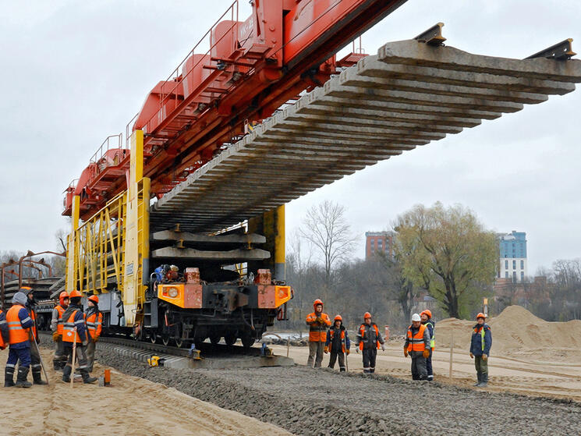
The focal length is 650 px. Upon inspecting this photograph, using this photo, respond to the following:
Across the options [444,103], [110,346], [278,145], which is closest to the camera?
[444,103]

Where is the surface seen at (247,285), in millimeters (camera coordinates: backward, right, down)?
(-12329, -817, 1278)

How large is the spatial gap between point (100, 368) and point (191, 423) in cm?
652

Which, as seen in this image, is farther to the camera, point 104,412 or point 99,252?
point 99,252

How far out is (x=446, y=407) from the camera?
25.0 feet

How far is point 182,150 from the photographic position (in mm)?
15306

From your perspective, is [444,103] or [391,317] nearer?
[444,103]

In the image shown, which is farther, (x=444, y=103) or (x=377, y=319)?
(x=377, y=319)

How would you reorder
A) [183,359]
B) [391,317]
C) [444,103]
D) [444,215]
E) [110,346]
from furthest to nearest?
[391,317] > [444,215] > [110,346] > [183,359] > [444,103]

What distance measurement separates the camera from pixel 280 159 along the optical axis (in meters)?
10.1

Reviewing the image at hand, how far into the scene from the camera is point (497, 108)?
8.18 meters

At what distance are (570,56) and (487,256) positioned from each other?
36077mm

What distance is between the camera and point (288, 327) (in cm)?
4463

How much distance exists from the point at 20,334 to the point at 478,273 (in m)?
35.3

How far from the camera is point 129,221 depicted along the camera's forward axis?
521 inches

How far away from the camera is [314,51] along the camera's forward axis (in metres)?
10.3

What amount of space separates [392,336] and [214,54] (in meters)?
27.0

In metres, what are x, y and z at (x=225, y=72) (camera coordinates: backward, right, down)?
(-11.73, -1.17, -2.63)

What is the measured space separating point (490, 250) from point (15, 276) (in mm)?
28505

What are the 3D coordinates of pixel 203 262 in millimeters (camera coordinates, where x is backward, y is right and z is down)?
(-14064, -1898, 966)

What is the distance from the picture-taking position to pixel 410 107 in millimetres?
8202

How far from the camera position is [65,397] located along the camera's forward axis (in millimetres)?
9432

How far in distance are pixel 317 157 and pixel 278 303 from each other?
3473mm
